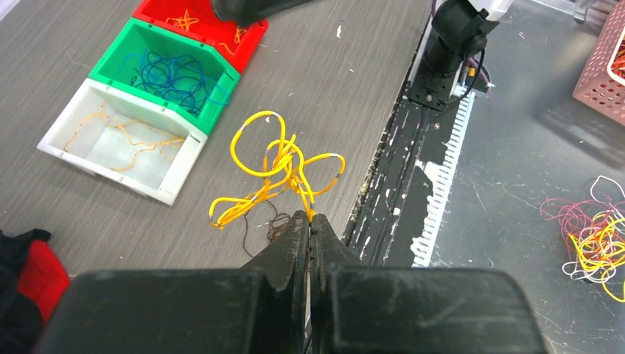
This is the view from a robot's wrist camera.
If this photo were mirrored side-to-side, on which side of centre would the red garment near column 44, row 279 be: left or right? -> right
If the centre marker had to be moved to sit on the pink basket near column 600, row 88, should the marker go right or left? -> right
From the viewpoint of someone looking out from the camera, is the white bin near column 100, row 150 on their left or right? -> left
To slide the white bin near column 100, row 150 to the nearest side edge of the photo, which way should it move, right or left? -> left
